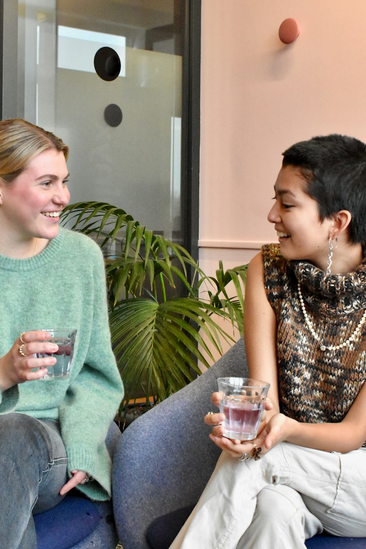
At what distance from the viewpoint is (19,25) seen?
3249 millimetres

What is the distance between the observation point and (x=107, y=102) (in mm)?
3668

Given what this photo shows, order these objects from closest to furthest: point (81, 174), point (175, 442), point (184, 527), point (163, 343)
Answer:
point (184, 527) → point (175, 442) → point (163, 343) → point (81, 174)

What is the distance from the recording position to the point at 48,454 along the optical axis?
63.0 inches

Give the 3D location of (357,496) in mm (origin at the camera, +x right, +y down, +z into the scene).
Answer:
(359, 455, 1611)

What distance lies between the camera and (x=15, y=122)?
1839 millimetres

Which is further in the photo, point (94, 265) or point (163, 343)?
point (163, 343)

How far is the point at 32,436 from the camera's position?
1558 millimetres

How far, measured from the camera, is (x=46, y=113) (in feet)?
11.2

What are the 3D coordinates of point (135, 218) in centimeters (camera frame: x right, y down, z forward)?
(-24, -28, 387)

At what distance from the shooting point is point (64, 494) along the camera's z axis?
1.70 meters

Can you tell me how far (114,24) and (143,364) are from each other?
1.88 meters

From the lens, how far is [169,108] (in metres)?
4.00

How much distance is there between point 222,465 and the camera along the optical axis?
1596 mm

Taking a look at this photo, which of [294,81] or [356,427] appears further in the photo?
[294,81]

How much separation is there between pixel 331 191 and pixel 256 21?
2280 mm

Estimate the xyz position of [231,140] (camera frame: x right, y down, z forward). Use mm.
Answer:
(247, -686, 3920)

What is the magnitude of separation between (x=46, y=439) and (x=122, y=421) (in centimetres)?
126

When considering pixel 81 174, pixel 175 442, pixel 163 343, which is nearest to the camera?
pixel 175 442

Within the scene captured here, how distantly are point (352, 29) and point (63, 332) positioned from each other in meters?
2.43

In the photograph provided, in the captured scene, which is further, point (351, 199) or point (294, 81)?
point (294, 81)

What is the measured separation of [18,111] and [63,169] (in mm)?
1515

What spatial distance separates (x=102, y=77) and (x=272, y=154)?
2.96 ft
